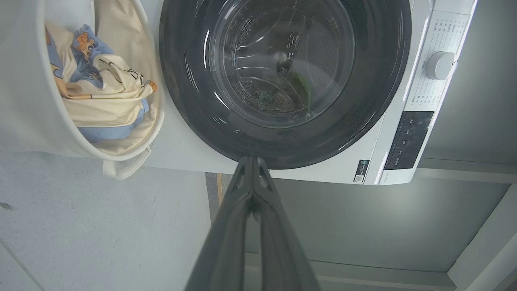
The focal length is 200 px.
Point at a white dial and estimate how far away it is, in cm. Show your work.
Pixel: (440, 64)
Opposite edges: (436, 79), (442, 51)
Size in pixels = sqrt((442 - 436)^2 + (79 - 51)^2) = 29 px
Physical size: about 5.7 cm
Distance = focal length * physical size / size in pixels = 200 * 5.7 / 29 = 39.3 cm
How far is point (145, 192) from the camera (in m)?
0.745
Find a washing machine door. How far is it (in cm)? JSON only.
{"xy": [282, 76], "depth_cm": 46.8}
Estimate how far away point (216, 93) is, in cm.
46.5
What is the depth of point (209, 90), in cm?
45.6
